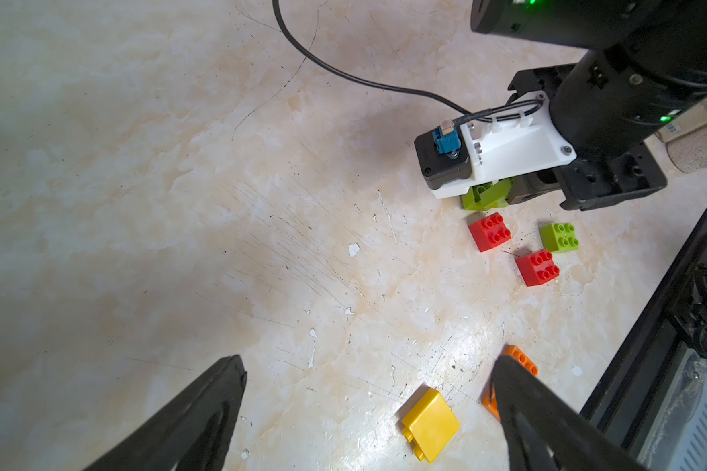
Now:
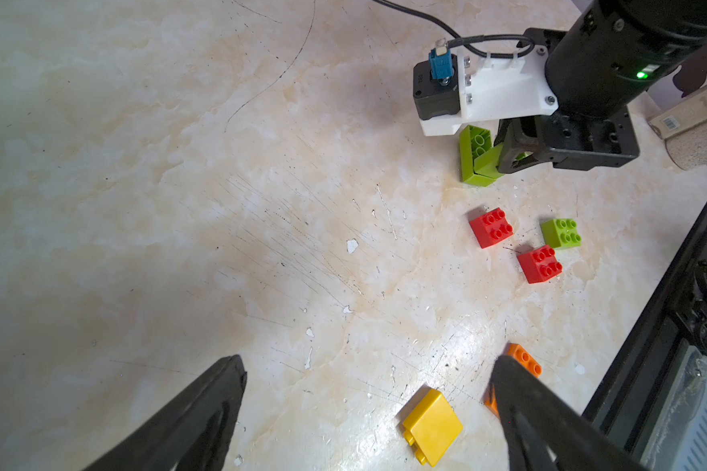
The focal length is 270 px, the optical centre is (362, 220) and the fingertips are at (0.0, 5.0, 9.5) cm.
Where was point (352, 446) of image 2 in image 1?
[353, 442]
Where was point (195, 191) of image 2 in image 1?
[204, 197]
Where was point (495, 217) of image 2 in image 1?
[494, 221]
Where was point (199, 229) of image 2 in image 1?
[208, 234]
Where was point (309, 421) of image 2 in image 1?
[312, 418]
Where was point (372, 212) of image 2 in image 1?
[374, 217]
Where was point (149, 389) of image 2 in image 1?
[161, 385]
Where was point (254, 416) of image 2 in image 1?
[260, 412]
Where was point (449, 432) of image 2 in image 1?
[446, 430]
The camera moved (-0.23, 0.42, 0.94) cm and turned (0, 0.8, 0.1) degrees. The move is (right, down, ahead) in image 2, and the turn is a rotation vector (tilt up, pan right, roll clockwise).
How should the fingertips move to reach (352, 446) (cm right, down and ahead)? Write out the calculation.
In image 1: (353, 442)
Lens distortion: small
Corrected for the turn = (353, 442) rotated by (0, -0.8, -0.1) degrees = (350, 442)
Shift in y = 442 − 446 = -4 px, too small to triangulate
Estimated depth ≈ 21.0 cm
Right of the camera ≈ -0.8 cm
Down from the camera ≈ 16.6 cm
From the fingertips = (right, down, depth) − fingertips = (-0.8, 16.6, 21.0) − (0.0, 5.0, 9.5) = (-0.8, 11.6, 11.5) cm
Between the fingers? no
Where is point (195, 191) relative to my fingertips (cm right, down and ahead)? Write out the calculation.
In image 1: (204, 197)
Lens distortion: small
Corrected for the turn = (204, 197) rotated by (0, -0.8, -0.1) degrees = (199, 197)
Shift in y = 197 − 191 = 6 px, too small to triangulate
Estimated depth ≈ 23.3 cm
Right of the camera ≈ -14.4 cm
Down from the camera ≈ -2.3 cm
From the fingertips = (right, down, depth) − fingertips = (-14.4, -2.3, 23.3) − (0.0, 5.0, 9.5) = (-14.4, -7.3, 13.8) cm
Between the fingers? no
